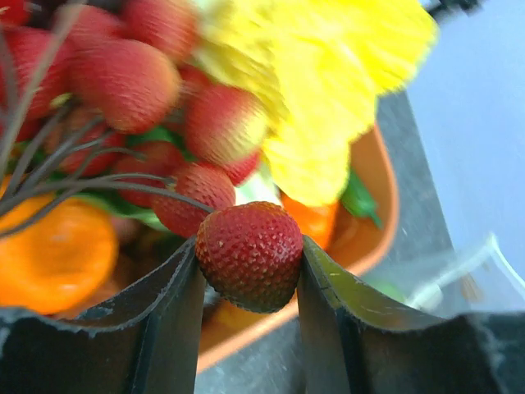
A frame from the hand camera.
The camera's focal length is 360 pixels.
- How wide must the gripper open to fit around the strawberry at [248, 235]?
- 3.4 centimetres
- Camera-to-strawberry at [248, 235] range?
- 11.3 centimetres
